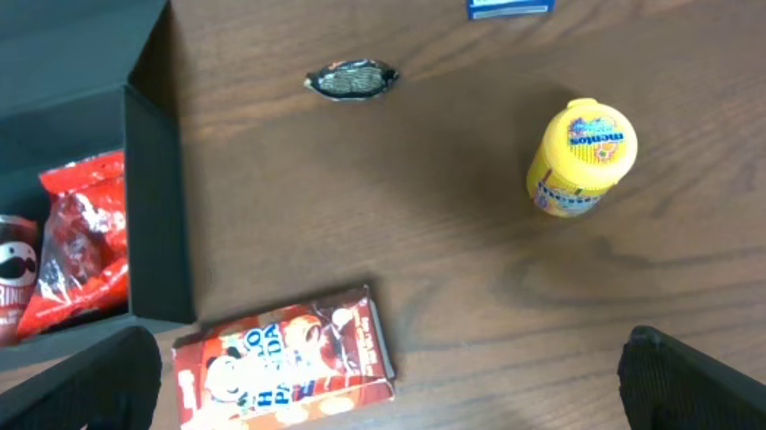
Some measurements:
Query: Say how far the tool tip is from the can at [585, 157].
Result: around 240 millimetres
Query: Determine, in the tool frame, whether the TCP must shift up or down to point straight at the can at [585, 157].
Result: down
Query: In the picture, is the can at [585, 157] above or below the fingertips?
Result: above
